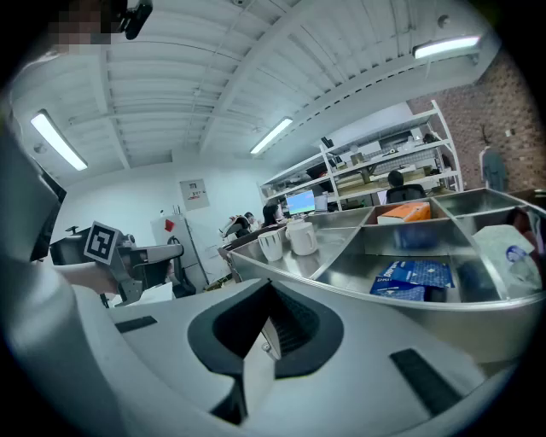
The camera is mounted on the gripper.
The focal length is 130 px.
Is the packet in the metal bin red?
No, it's blue.

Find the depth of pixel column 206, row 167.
2.49 meters from the camera.

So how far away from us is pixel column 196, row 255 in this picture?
Depth: 2.09 meters.

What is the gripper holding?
Nothing, it looks empty.

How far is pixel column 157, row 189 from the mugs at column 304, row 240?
Approximately 2.82 meters.

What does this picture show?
A wide-angle view from a gripper in a workshop-like room, with a divided metal tray holding white mugs and packets, and shelves and people at desks behind it.

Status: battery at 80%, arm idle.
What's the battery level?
80%

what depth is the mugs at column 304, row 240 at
That's 0.41 meters.

